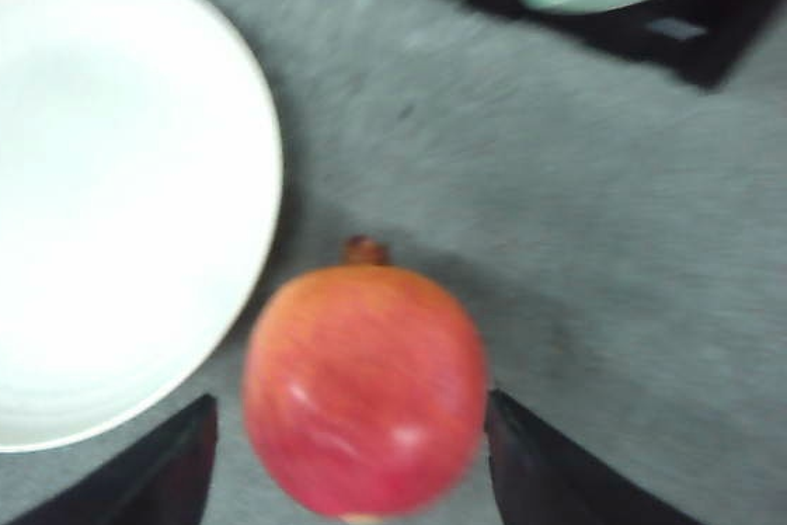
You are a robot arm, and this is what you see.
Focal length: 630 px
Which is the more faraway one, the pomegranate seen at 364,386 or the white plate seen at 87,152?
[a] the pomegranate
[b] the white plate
b
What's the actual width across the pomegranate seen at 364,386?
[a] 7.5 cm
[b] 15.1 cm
a
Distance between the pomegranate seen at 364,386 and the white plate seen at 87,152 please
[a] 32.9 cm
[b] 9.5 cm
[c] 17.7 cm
c
